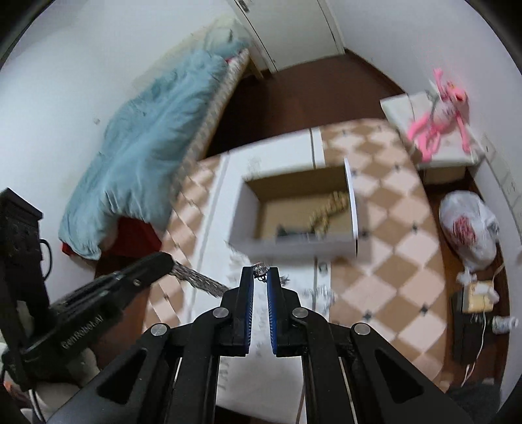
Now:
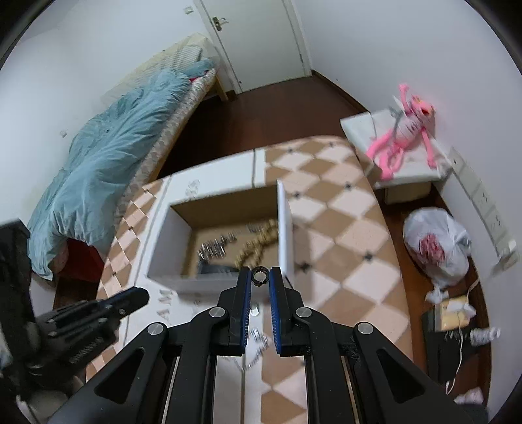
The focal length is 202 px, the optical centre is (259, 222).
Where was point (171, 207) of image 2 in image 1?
[245, 182]
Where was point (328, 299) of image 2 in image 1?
[383, 262]
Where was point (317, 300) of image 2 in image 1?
[375, 262]
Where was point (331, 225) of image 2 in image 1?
[384, 200]
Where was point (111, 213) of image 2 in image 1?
[167, 190]
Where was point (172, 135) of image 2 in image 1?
[217, 115]
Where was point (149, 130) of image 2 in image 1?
[196, 110]
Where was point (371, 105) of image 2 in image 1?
[407, 86]
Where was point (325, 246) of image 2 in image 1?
[380, 217]
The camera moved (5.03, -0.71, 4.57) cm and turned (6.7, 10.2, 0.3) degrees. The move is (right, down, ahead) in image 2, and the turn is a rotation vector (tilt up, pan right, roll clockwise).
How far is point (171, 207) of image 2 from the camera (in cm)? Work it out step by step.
In image 1: (245, 182)
Lens distortion: too large to triangulate
Depth ≈ 29.4 cm
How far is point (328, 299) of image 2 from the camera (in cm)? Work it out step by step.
In image 1: (383, 262)
Lens distortion: too large to triangulate
Depth ≈ 21.4 cm
